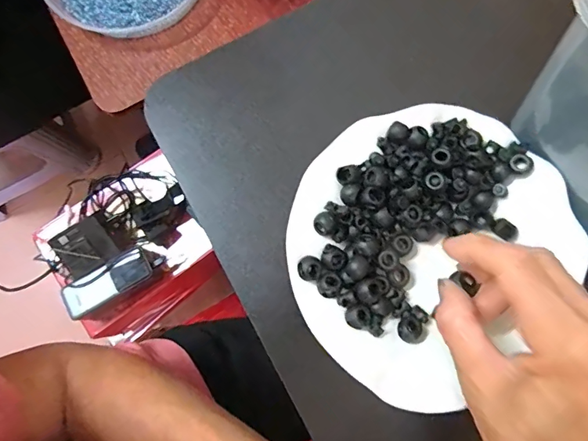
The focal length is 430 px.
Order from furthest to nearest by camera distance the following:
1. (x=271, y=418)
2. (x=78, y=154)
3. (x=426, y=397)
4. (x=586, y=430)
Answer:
(x=78, y=154)
(x=271, y=418)
(x=426, y=397)
(x=586, y=430)

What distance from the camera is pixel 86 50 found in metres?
0.577

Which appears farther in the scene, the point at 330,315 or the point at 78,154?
the point at 78,154

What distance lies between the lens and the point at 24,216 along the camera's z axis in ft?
3.736

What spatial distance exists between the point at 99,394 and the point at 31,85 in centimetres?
69.2

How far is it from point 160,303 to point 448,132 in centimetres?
57.2

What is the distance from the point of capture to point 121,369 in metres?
0.328

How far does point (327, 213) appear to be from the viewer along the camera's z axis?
0.280m

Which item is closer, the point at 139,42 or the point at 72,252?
the point at 139,42

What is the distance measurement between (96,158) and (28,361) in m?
0.882

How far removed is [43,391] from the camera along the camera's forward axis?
29.8cm

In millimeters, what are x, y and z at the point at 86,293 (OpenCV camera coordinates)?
(-304, 104, 653)

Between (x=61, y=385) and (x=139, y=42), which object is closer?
(x=61, y=385)

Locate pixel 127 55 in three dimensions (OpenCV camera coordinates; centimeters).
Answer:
(-22.4, -22.3, 57.2)

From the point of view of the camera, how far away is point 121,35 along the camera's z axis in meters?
0.559

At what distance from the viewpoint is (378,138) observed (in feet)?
0.944

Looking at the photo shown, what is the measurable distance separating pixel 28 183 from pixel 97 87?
0.621 metres

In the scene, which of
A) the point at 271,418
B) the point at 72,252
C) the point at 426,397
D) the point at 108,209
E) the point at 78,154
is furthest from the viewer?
the point at 78,154

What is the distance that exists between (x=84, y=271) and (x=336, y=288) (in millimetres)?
509

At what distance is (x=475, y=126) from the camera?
0.286 m

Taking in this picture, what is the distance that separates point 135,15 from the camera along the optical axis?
55.8 centimetres

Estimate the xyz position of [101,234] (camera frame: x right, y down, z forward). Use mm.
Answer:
(-293, 19, 671)
